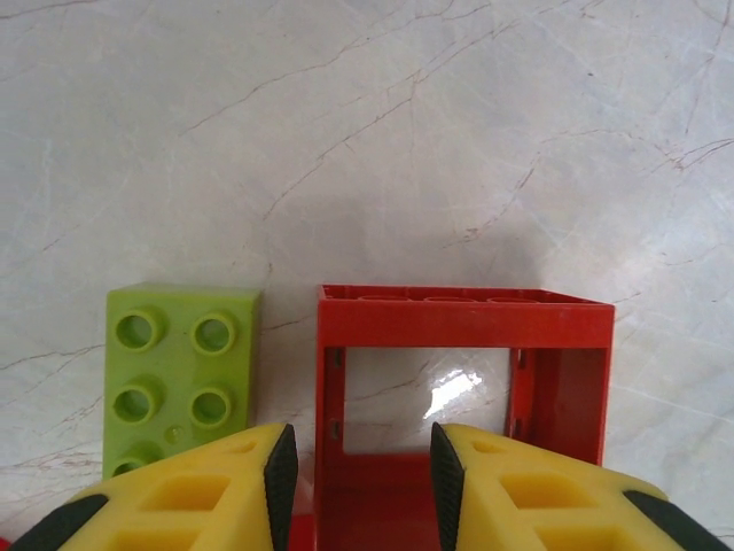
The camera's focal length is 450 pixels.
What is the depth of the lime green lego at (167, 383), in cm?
9.7
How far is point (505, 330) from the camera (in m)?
0.09
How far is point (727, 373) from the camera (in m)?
0.14
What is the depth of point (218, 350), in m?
0.10
